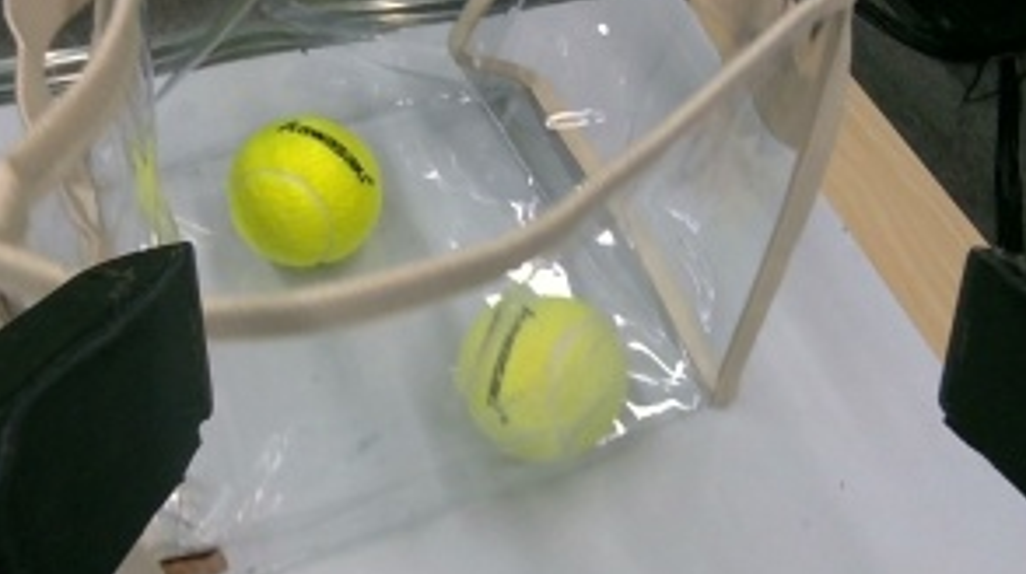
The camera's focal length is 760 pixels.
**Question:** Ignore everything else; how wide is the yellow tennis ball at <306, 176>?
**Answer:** 6.4 centimetres

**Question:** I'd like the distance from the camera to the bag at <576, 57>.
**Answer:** 45.1 centimetres

